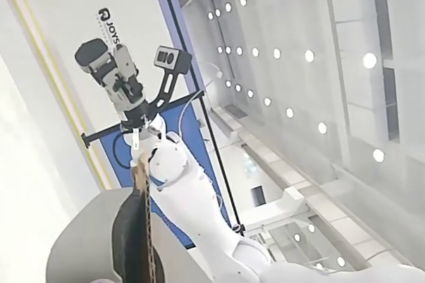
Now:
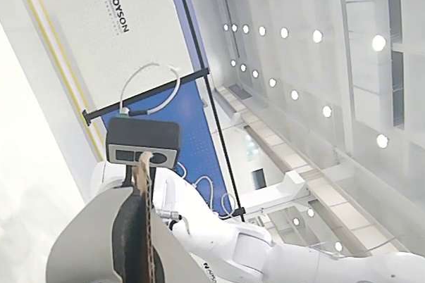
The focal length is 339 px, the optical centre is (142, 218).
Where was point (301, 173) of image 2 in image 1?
[300, 189]
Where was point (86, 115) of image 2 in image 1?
[85, 138]
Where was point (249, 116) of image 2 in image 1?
[246, 135]
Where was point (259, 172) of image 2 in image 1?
[258, 189]
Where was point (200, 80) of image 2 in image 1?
[196, 101]
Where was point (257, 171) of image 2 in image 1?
[256, 188]
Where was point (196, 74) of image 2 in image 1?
[191, 96]
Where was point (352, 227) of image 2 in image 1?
[353, 242]
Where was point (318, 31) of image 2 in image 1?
[310, 51]
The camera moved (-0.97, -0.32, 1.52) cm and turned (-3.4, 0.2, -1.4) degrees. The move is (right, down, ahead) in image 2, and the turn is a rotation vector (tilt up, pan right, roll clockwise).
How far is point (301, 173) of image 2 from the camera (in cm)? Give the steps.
In image 1: (300, 189)
Lens distortion: small
With the camera's turn undone = (300, 189) rotated by (3.4, -0.2, 1.4) degrees = (300, 173)
Disparity in x = 300 − 301 = -1 px, too small to triangulate
Depth ≈ 655.0 cm
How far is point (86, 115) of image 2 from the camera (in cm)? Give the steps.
In image 1: (85, 138)
Lens distortion: small
With the camera's turn undone = (85, 138) rotated by (3.4, -0.2, 1.4) degrees = (85, 115)
Disparity in x = 85 − 86 = -1 px, too small to triangulate
Depth ≈ 304.1 cm
